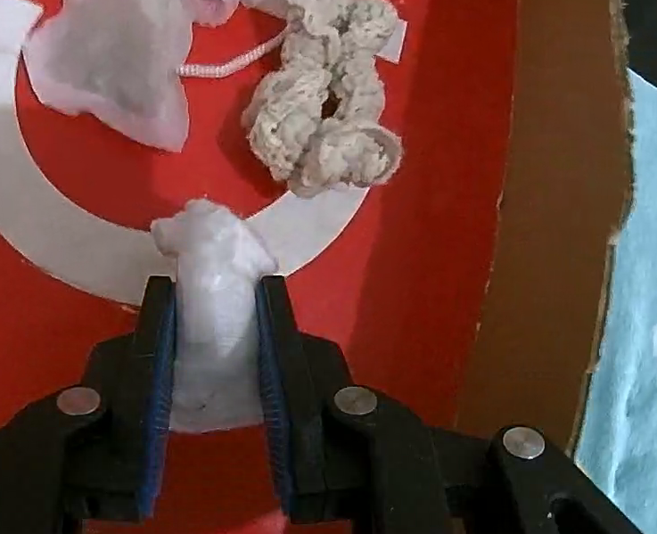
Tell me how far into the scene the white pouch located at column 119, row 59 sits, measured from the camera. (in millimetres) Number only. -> 131
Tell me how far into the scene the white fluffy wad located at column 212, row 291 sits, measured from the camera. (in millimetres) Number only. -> 108
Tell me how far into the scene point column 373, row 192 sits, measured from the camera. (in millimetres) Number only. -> 167
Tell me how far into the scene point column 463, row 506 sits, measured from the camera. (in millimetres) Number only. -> 77
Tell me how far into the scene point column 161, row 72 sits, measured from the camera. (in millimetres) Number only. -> 132
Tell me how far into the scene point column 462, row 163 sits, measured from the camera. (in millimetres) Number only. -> 163
